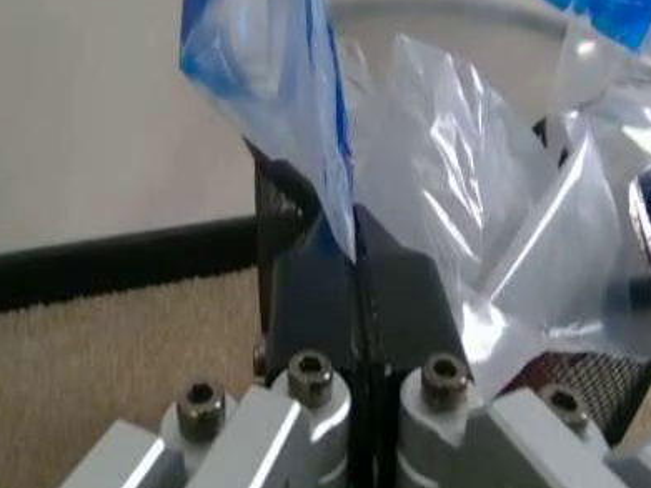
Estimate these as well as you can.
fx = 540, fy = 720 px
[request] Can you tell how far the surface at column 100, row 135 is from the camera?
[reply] 49 cm
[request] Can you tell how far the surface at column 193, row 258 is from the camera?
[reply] 57 cm
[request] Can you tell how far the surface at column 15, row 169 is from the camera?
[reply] 48 cm
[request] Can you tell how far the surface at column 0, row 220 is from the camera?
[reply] 49 cm
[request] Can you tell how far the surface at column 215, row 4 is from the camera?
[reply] 15 cm
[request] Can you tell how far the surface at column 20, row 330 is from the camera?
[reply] 52 cm
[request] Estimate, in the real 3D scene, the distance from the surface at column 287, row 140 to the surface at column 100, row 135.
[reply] 41 cm
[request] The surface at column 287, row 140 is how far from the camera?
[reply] 14 cm
